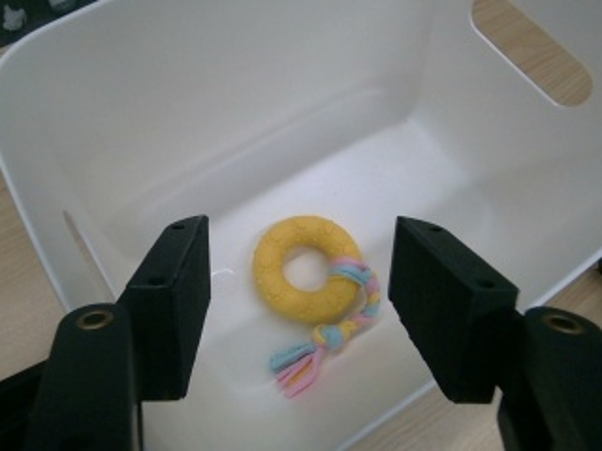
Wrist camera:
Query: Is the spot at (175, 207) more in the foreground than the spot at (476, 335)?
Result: Nope
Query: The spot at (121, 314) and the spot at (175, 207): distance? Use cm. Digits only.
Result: 21.9
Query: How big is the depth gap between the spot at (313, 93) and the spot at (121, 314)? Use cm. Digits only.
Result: 23.9
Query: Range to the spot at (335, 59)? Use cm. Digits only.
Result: 28.8
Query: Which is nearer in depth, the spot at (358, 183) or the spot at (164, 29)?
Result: spot at (164, 29)
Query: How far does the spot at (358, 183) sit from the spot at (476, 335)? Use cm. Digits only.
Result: 23.7
